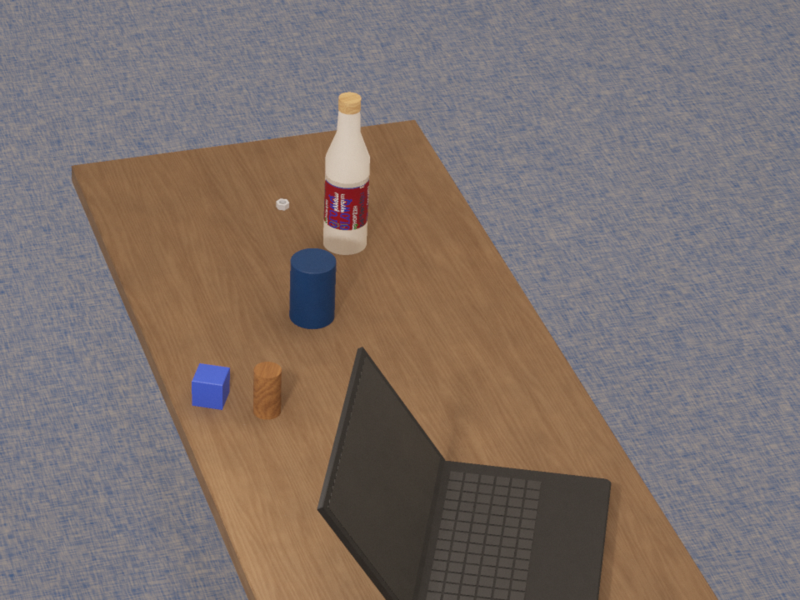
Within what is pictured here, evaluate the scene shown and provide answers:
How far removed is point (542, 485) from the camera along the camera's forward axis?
3.31 metres

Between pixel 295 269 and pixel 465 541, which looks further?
pixel 295 269

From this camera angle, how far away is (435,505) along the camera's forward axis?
10.735 ft

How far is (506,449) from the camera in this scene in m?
3.39

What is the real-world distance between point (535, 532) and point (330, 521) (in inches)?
12.64

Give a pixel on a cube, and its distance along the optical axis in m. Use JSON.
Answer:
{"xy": [211, 386], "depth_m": 3.413}

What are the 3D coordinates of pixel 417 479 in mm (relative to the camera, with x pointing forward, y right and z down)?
(3254, 20, 214)

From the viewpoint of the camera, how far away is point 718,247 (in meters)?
5.10

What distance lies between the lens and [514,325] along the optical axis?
3.61 metres

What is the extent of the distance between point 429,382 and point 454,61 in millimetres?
2221

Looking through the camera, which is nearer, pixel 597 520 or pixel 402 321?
pixel 597 520

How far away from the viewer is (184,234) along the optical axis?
12.332 feet

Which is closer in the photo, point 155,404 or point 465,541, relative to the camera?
point 465,541

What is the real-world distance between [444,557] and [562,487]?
0.660ft

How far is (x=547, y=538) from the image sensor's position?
323.1 cm

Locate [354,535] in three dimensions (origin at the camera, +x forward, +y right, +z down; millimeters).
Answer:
(3055, -51, 264)

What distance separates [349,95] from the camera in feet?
11.92

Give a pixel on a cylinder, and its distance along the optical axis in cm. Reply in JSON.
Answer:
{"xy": [312, 288], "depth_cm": 354.7}

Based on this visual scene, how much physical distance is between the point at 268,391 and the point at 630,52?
2.47m
